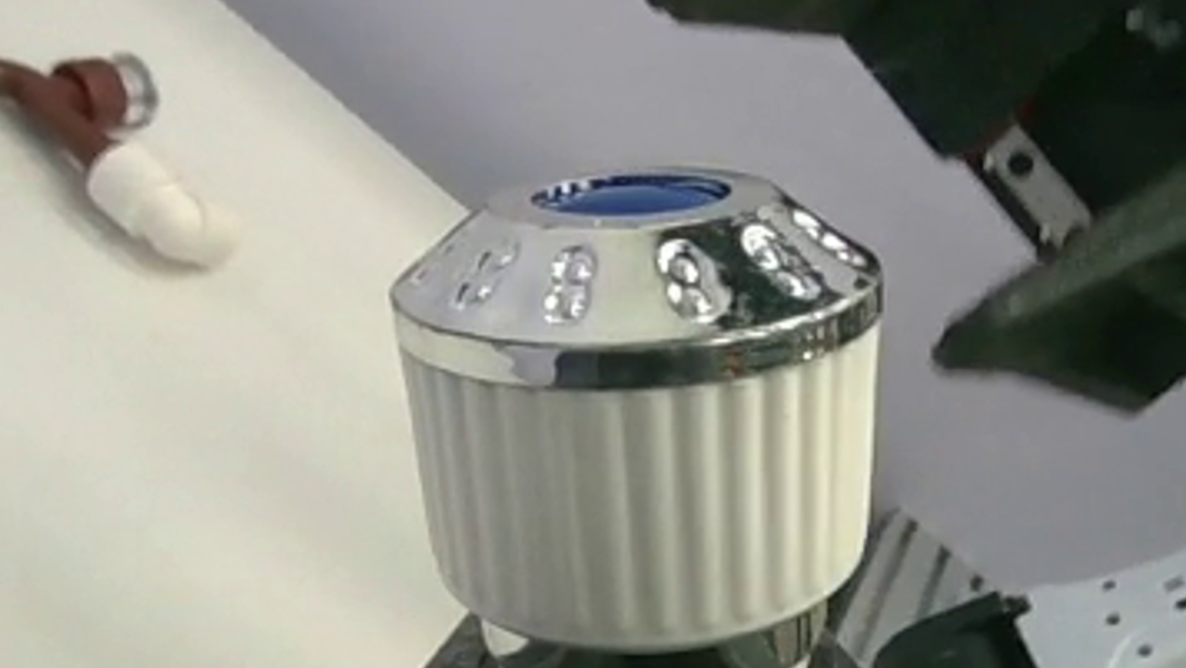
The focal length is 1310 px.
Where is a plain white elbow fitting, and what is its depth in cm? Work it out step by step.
Location: (134, 191)
Edges: (98, 160), (223, 258)
Apparent size = √((223 - 98)² + (258 - 160)²) = 159 px
Real size ≈ 7.1 cm
Depth = focal length · real size / apparent size = 1310 · 7.1 / 159 = 58.5 cm
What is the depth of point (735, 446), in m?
0.09
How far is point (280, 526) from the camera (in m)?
0.56
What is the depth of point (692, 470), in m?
0.09
